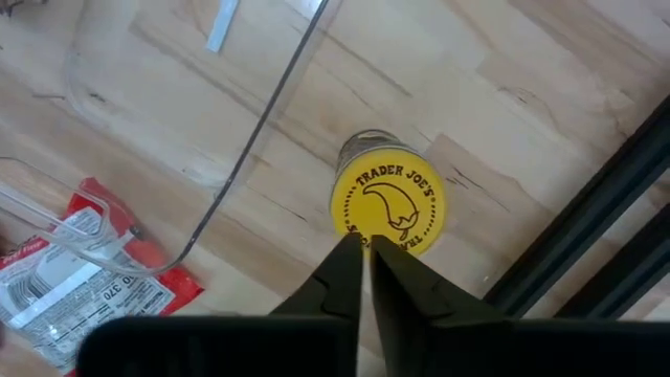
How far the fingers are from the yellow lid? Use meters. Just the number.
0.037
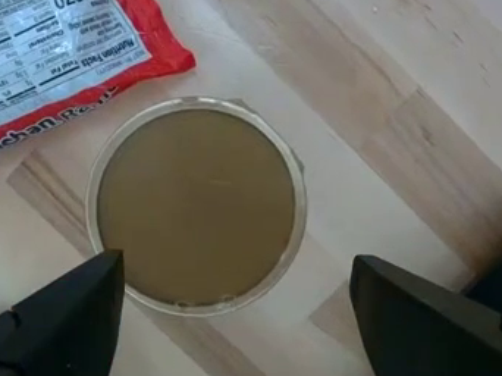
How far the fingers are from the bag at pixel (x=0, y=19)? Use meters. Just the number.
0.149
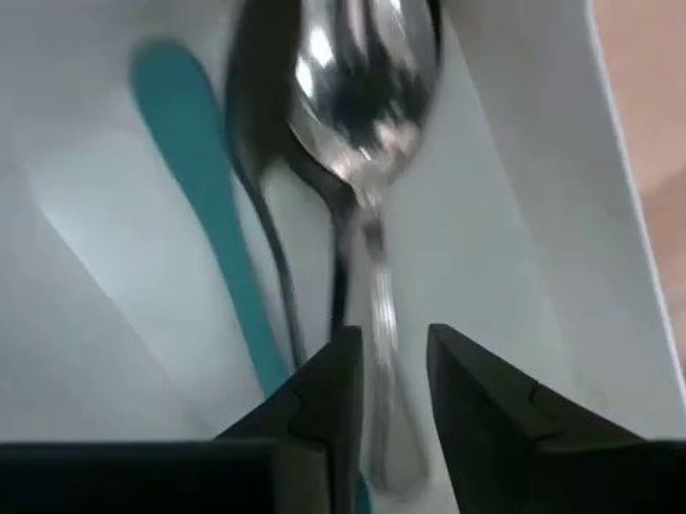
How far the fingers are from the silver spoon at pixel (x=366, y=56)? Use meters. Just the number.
0.069
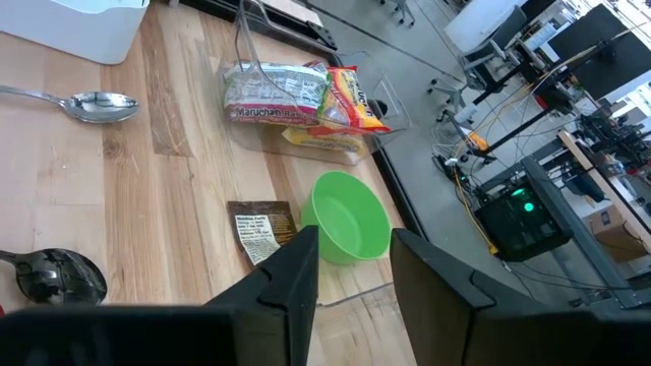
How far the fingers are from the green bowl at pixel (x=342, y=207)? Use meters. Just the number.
0.344
